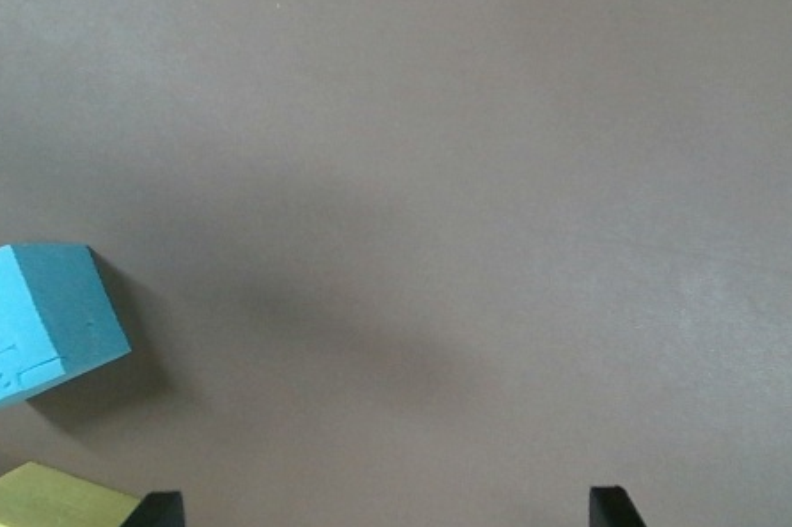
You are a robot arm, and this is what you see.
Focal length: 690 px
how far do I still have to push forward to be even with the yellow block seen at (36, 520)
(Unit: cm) 12.4
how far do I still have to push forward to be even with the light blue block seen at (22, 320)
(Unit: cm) 12.2
